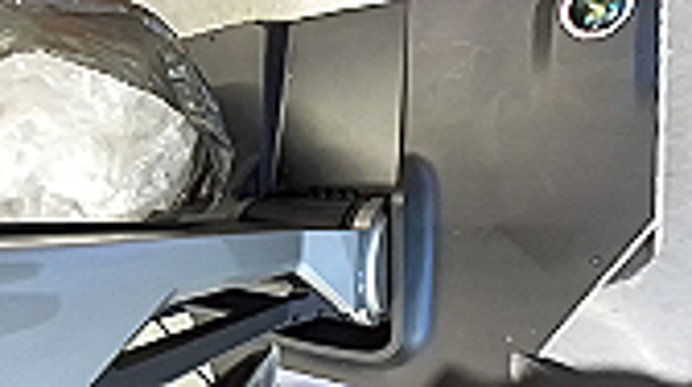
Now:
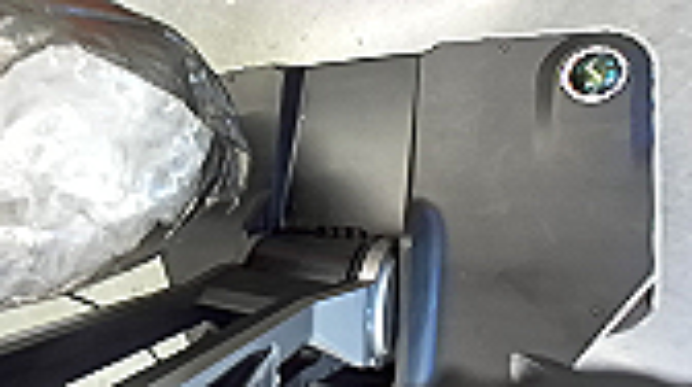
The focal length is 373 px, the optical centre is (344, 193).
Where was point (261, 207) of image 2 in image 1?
[253, 171]
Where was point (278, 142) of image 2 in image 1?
[265, 104]
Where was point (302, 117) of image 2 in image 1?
[289, 75]
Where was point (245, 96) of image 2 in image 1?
[227, 57]
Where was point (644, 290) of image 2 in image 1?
[644, 237]
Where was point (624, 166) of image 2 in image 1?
[626, 106]
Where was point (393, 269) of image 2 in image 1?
[385, 227]
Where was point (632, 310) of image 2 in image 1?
[632, 257]
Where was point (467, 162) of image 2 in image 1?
[460, 112]
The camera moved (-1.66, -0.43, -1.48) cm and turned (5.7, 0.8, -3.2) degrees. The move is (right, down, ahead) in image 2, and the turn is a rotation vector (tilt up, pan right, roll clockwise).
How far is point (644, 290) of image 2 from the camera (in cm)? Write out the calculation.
In image 1: (644, 237)
Lens distortion: small
Corrected for the turn = (644, 237) rotated by (-5.7, -0.8, 3.2) degrees = (637, 291)
Parallax in x = 637 - 644 = -7 px, too small to triangulate
Depth ~ 34.1 cm
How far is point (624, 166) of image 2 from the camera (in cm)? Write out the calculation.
In image 1: (626, 106)
Lens distortion: small
Corrected for the turn = (626, 106) rotated by (-5.7, -0.8, 3.2) degrees = (617, 160)
Parallax in x = 617 - 624 = -7 px, too small to triangulate
Depth ~ 35.6 cm
